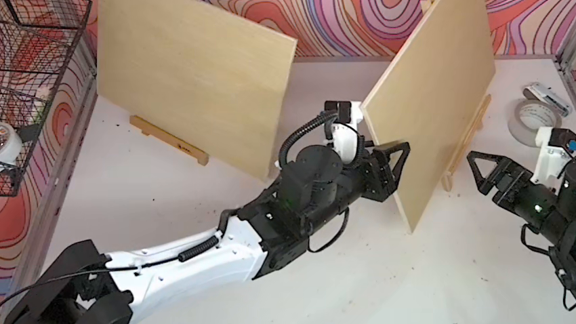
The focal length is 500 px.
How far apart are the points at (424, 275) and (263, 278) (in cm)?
39.8
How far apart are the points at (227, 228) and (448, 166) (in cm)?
50.9
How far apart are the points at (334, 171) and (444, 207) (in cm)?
47.9
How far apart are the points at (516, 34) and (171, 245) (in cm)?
101.4
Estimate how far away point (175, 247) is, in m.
0.51
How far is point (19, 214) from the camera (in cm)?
97.9
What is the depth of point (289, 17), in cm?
117.7
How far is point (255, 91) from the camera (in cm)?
86.9
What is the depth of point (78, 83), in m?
1.22
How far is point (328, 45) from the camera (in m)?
1.24
